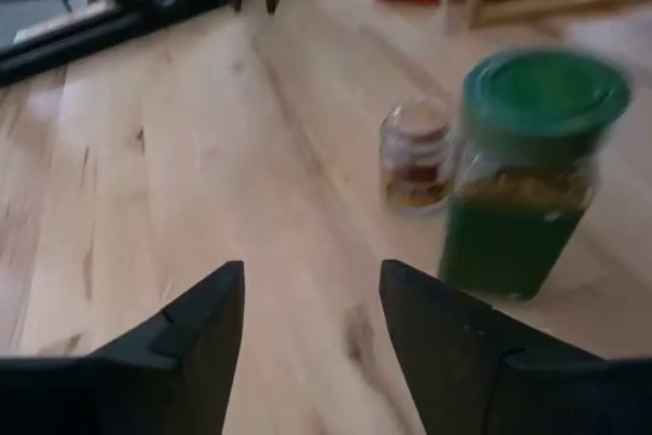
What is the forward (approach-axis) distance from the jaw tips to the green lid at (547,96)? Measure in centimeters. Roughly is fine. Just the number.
3

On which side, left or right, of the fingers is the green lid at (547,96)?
right

